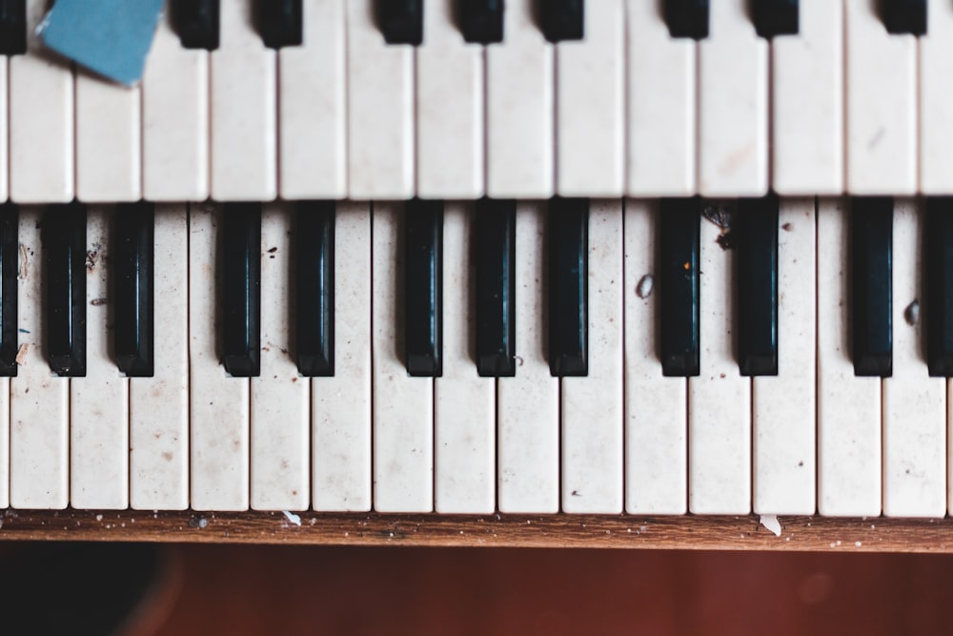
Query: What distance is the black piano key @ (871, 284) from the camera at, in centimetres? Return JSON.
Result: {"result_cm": 45}
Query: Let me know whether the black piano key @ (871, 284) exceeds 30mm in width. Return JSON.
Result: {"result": false}
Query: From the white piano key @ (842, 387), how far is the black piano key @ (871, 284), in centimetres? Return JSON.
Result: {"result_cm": 4}
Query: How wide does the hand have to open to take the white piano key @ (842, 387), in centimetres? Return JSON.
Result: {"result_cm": 2}
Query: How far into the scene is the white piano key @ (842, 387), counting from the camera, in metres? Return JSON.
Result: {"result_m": 0.46}
